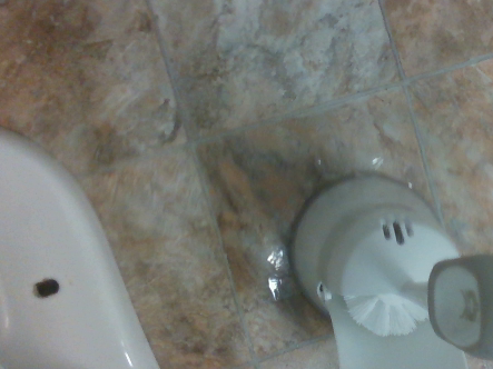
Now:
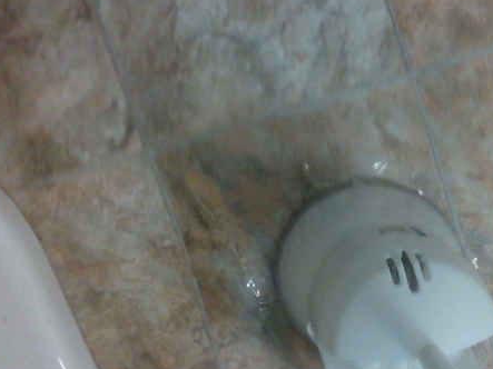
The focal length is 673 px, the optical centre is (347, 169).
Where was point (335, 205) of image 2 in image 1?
[341, 192]
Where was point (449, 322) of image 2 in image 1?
[429, 263]
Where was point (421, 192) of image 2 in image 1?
[410, 185]
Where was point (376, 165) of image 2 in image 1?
[374, 160]
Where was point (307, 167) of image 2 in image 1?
[320, 162]
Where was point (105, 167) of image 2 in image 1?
[157, 160]
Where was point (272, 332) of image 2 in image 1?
[287, 300]
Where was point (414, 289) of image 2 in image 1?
[400, 242]
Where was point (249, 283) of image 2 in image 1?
[270, 259]
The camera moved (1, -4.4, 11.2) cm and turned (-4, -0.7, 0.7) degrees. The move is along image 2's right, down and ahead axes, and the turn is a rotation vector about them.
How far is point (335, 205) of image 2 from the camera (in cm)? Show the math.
Match in image 1: (341, 192)
Lens distortion: small
With the camera's turn undone = (341, 192) rotated by (4, 0.7, -0.7) degrees = (349, 145)
Parallax in y = 145 − 205 = -60 px
Pixels from centre = 145 − 169 = -24 px
Depth = (focal length × move down − pixels from centre × move ahead) / parallax = (673 × (-4.4) − (-24) × 11.2) / (-60) = (-2961.2 − (-268.8)) / (-60) = -2692.4 / (-60) = 44.9 cm
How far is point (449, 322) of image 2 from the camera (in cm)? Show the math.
Match in image 1: (429, 263)
Lens distortion: small
With the camera's turn undone = (429, 263) rotated by (4, 0.7, -0.7) degrees = (438, 215)
Parallax in y = 215 − 322 = -107 px
Pixels from centre = 215 − 169 = 46 px
Depth = (focal length × move down − pixels from centre × move ahead) / parallax = (673 × (-4.4) − 46 × 11.2) / (-107) = (-2961.2 − 515.2) / (-107) = -3476.4 / (-107) = 32.5 cm
